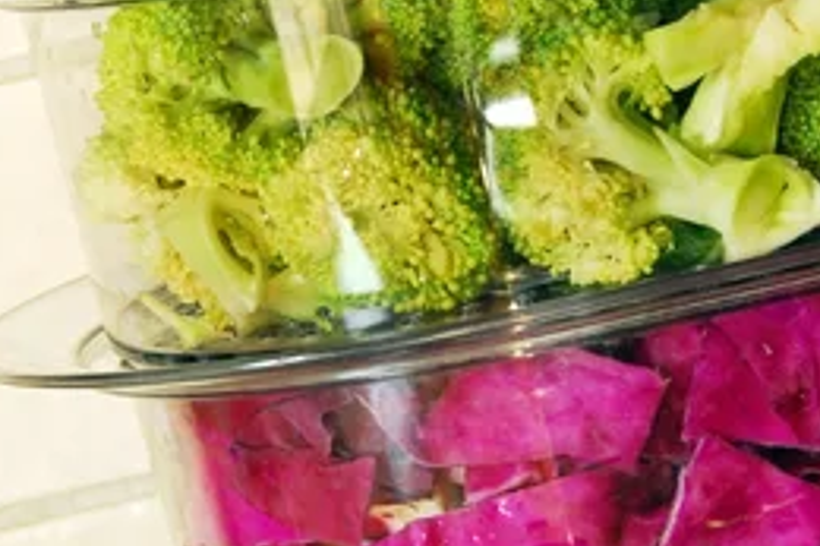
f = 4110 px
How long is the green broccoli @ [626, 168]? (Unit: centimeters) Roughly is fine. 6 centimetres
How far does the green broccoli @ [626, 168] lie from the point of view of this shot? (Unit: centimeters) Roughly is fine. 78 centimetres
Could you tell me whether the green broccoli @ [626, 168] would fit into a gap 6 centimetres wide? yes
